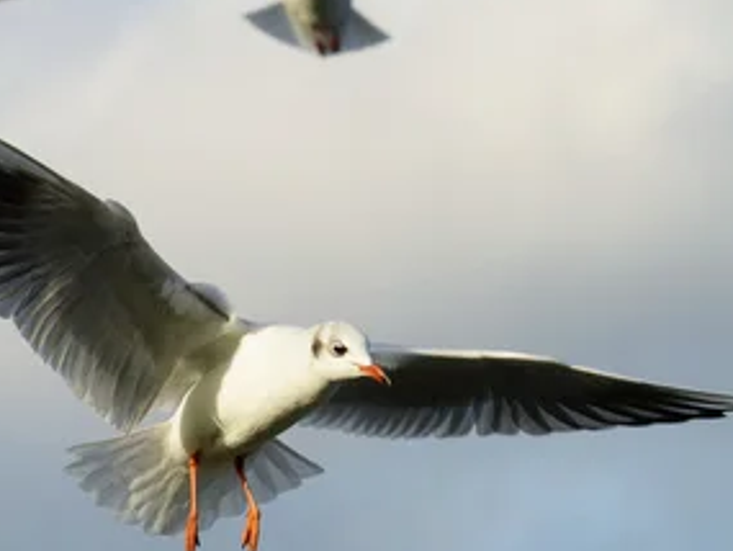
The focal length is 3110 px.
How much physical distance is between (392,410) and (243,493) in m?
1.02

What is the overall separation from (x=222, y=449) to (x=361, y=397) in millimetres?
1325

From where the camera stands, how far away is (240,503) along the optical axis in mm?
14521

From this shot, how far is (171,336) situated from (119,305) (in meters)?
0.35

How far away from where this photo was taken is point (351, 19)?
20392 millimetres

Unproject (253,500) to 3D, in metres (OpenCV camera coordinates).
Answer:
(-0.52, 1.04, 14.39)

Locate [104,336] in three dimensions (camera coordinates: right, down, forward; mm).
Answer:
(-1162, 268, 13854)

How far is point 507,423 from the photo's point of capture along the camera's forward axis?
15095 millimetres

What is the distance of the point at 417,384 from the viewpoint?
14.9 metres

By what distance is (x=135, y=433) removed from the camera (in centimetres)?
1433

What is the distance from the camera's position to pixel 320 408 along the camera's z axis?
15.3 metres

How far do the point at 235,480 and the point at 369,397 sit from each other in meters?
0.96

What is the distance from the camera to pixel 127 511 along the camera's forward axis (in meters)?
14.3

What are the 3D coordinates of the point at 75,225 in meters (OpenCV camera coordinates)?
(-1.23, -0.21, 13.25)

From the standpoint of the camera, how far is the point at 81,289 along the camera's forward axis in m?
13.6

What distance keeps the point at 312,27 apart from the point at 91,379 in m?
6.49

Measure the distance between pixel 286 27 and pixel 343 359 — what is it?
290 inches

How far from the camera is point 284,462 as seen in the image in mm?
14793
